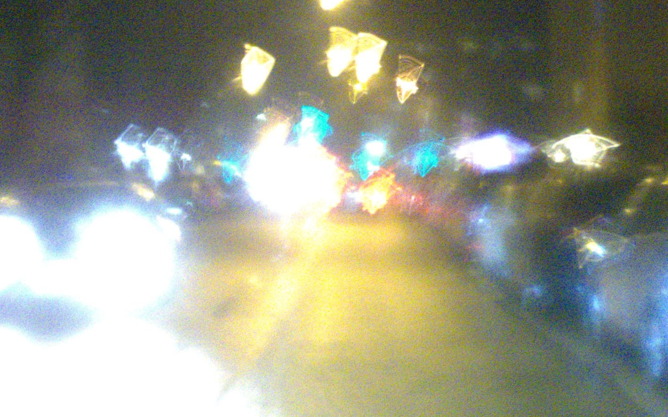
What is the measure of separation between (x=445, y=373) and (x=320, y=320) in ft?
14.8

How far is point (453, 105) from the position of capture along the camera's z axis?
213ft

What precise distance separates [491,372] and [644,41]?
174ft

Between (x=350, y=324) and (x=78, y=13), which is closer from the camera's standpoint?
(x=350, y=324)

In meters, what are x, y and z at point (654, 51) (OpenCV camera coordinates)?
(12.94, -6.32, 63.84)

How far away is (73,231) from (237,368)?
491cm

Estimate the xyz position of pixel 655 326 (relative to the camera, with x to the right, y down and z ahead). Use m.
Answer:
(2.21, 0.81, 10.88)

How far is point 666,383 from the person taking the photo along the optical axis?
36.7 ft

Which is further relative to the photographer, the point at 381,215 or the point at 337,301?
the point at 381,215

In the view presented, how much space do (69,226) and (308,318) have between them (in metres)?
2.79

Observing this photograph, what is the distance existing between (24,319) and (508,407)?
7.88 m

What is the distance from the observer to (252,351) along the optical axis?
1415 cm

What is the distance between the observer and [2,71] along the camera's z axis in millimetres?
41982

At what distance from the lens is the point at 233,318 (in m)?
17.7

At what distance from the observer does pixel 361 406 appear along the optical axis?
35.8ft

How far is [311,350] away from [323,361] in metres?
0.97

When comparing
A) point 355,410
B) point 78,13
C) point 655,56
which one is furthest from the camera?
point 655,56

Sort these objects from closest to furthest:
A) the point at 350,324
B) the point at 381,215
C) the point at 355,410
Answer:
the point at 355,410, the point at 350,324, the point at 381,215

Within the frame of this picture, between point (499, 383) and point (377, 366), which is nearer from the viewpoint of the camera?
point (499, 383)

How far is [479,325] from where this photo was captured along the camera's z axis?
17427 millimetres

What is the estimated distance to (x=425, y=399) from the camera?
11.1 meters

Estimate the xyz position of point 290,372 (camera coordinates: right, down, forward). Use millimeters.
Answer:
(-347, 1302, 12698)

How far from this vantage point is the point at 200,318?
17422 millimetres
